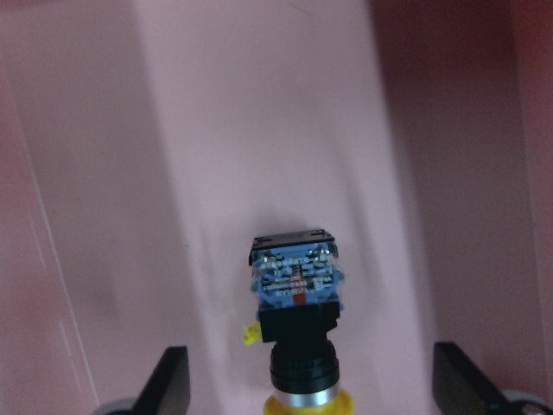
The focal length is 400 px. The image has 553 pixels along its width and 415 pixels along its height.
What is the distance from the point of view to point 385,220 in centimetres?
18.0

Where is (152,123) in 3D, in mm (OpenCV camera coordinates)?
(-53, -37, 171)

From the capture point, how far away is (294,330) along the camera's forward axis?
0.154m

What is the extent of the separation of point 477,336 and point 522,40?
0.438ft

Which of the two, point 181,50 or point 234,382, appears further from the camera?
point 234,382

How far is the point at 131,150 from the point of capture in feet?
0.565

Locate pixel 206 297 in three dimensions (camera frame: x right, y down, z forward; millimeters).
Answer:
(-33, 40, 183)

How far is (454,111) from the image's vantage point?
0.174m

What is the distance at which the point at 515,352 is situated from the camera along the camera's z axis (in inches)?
7.47

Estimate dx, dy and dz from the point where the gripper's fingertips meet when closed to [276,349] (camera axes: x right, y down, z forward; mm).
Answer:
(-12, -1, 1)

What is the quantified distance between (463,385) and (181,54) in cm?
15.9

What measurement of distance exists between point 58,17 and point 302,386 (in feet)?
0.586

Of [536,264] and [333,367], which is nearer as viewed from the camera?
[333,367]

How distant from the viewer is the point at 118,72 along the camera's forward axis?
0.168 metres

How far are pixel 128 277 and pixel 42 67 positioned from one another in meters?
0.096

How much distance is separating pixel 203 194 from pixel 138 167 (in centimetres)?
3.0

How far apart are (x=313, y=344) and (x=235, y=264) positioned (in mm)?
49

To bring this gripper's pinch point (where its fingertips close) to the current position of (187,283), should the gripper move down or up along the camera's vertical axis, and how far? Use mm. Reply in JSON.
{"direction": "up", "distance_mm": 24}

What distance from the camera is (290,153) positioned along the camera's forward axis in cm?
17.5

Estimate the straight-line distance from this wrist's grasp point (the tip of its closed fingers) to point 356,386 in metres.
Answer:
0.047

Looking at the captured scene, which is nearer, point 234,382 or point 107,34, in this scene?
point 107,34

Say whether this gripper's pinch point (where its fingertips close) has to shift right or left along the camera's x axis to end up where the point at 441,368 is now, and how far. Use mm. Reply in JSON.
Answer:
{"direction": "right", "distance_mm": 44}

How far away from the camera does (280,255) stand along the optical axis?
0.502 ft

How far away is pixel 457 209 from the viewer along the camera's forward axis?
18.0 cm

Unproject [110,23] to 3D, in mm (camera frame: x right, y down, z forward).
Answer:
(-69, -76, 165)
